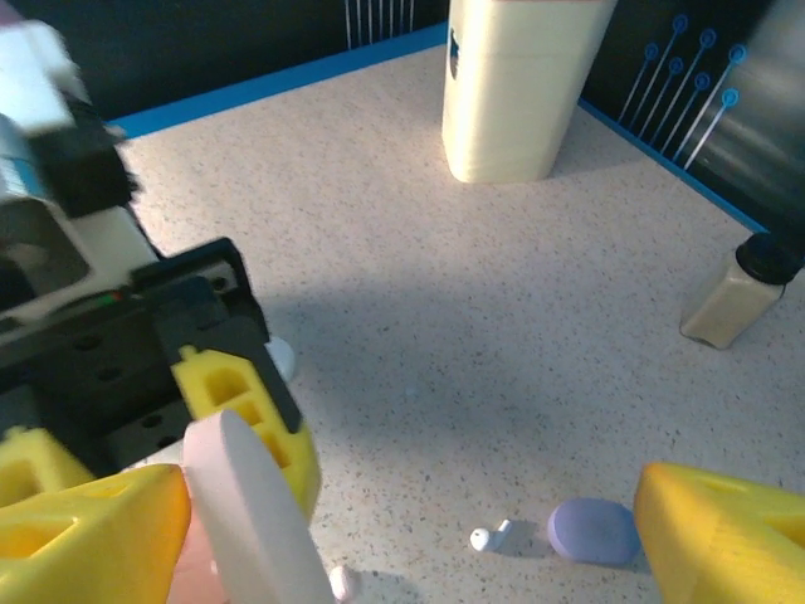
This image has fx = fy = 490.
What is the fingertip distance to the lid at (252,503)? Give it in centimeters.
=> approx. 2.9 cm
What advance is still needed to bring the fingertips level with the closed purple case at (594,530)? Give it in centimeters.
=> approx. 15.9 cm
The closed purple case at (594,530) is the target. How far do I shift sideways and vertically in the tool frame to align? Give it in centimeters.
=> 12.5 cm to the right, 20.6 cm down
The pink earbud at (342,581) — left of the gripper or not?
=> yep
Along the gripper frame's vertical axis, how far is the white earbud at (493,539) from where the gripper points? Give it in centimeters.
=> 22.2 cm down
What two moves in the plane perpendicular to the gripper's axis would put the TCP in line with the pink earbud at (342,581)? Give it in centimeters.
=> 4.2 cm to the left, 22.7 cm down
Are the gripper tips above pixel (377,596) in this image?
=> yep
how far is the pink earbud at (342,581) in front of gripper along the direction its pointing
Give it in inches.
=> approx. 5.4 in
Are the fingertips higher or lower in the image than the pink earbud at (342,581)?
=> higher
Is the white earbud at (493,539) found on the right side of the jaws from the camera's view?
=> yep
